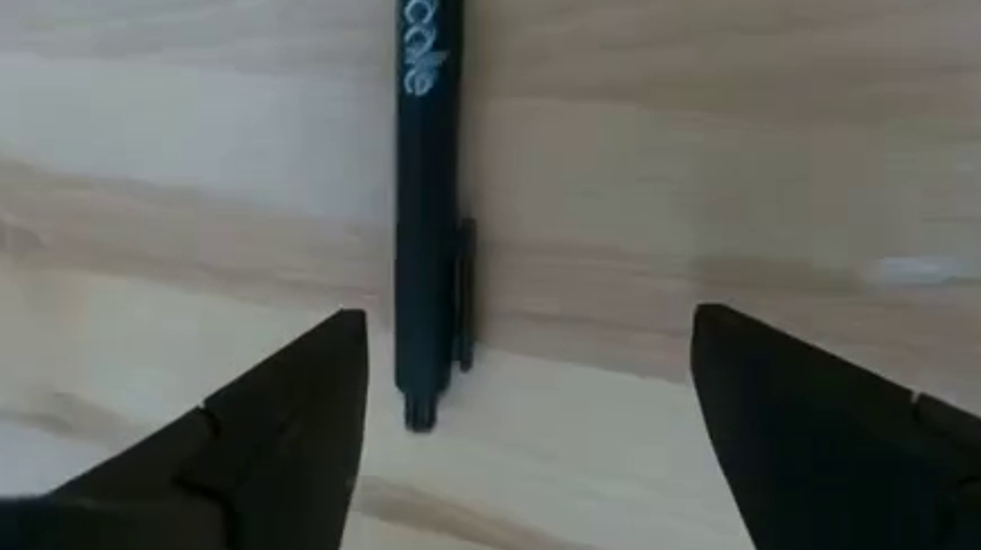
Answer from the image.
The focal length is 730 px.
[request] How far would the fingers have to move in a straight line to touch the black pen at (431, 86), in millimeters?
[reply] I'd put it at 41 millimeters.
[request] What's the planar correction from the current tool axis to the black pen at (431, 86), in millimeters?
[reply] Move 14 millimeters left and 33 millimeters up.
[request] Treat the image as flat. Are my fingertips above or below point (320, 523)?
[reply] The fingertips appear above point (320, 523) in the image.
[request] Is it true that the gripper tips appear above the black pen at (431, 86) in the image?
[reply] No.
